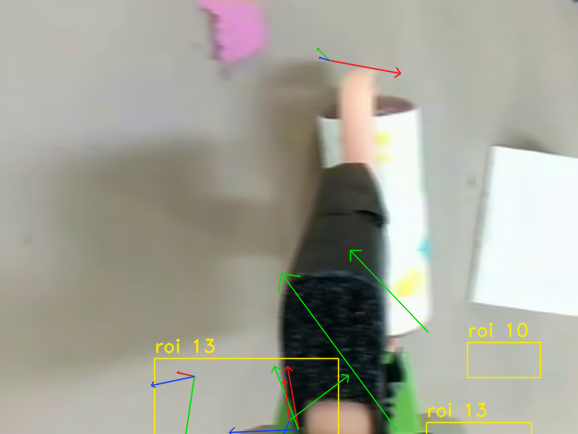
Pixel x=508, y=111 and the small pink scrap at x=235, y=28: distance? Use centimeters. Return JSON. {"value_cm": 21.1}
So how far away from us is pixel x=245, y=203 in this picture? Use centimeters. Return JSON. {"value_cm": 23.2}
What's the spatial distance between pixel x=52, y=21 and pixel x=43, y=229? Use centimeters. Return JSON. {"value_cm": 7.3}
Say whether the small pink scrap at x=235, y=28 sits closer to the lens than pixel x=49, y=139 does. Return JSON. {"value": false}
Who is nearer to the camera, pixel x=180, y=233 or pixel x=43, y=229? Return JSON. {"value": "pixel x=43, y=229"}
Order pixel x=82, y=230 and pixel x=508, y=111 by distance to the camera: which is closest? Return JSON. {"value": "pixel x=82, y=230"}
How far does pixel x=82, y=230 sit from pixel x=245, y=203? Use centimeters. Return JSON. {"value_cm": 7.1}
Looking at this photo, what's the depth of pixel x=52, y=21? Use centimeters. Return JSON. {"value_cm": 17.4}
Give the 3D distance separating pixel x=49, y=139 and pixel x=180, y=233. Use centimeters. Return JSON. {"value_cm": 6.4}
